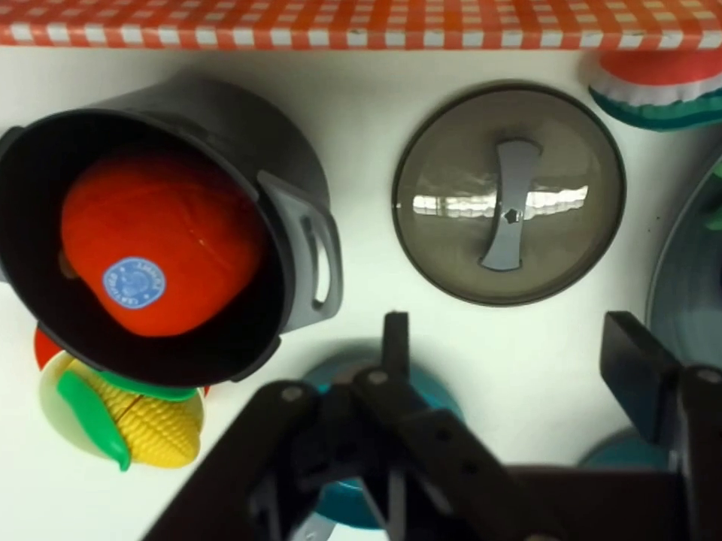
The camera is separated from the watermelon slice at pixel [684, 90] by 20.2 cm.
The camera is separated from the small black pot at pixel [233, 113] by 23.7 cm.
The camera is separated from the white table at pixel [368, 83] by 25.2 cm.
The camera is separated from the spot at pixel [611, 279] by 28.0 cm.
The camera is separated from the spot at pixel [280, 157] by 23.5 cm.
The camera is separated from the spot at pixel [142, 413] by 27.8 cm.
